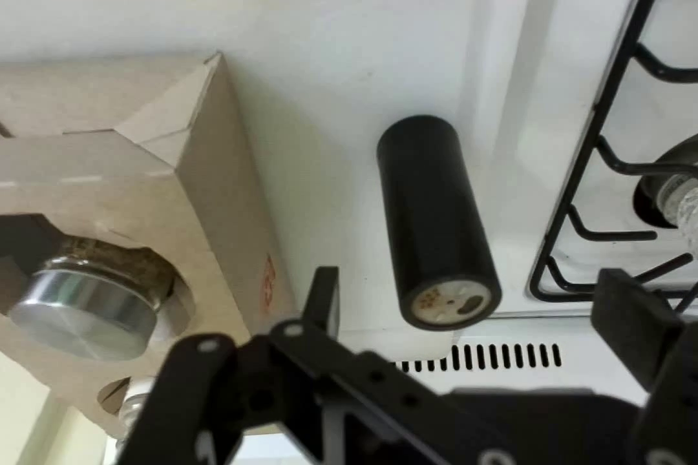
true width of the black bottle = 1.4 inches
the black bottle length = 3.8 inches
